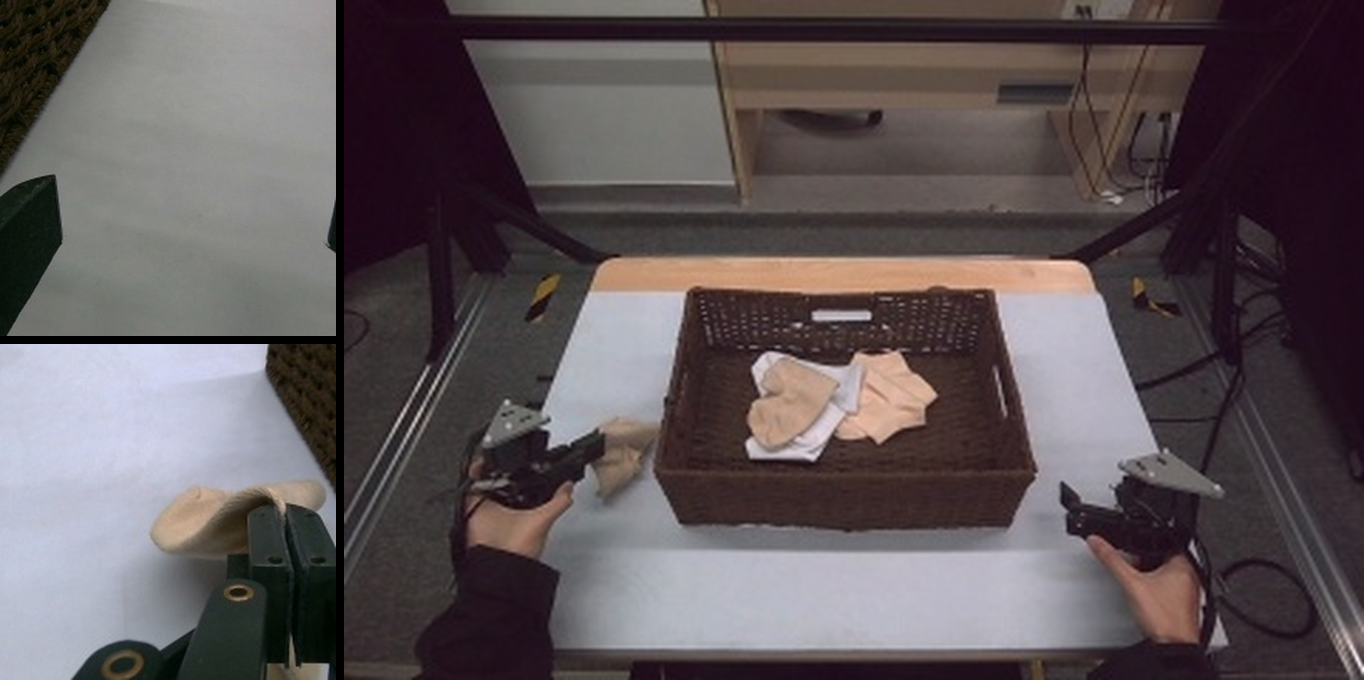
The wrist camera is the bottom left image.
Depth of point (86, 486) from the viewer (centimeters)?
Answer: The depth is 21.9 cm.
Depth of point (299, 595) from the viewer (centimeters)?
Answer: The depth is 7.7 cm.
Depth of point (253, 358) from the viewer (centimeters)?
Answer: The depth is 29.0 cm.
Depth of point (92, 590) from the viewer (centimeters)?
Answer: The depth is 18.1 cm.
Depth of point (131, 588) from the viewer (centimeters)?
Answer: The depth is 18.0 cm.
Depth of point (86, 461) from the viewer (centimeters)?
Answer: The depth is 23.0 cm.
